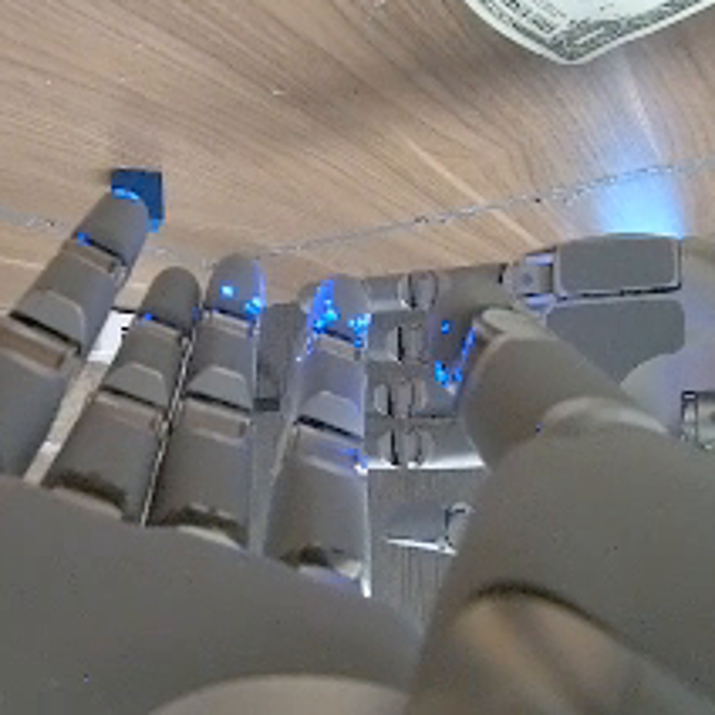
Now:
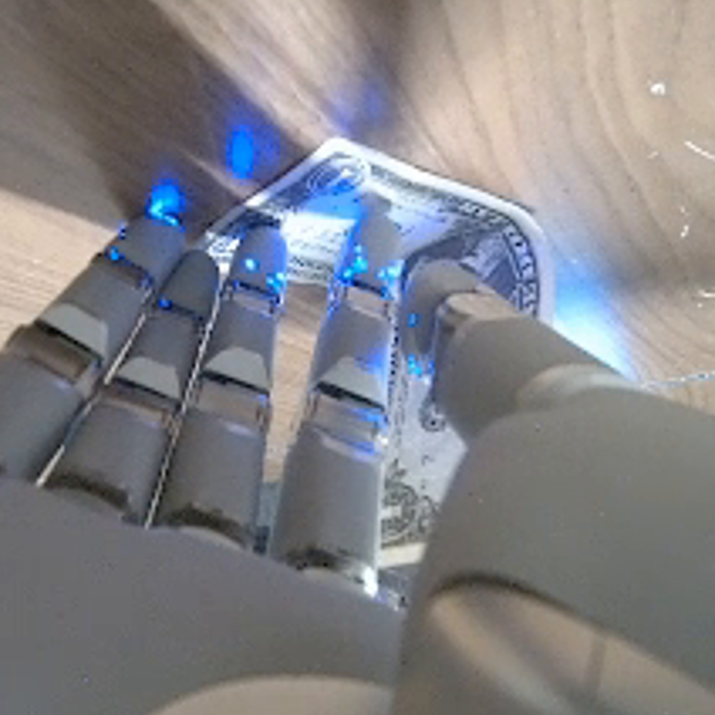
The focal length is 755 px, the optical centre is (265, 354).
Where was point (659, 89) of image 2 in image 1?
out of view
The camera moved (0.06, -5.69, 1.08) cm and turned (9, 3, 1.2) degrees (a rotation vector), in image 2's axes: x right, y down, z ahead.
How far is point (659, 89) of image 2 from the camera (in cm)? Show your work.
In image 1: out of view, so can't triangulate
Estimated depth ≈ 14.9 cm
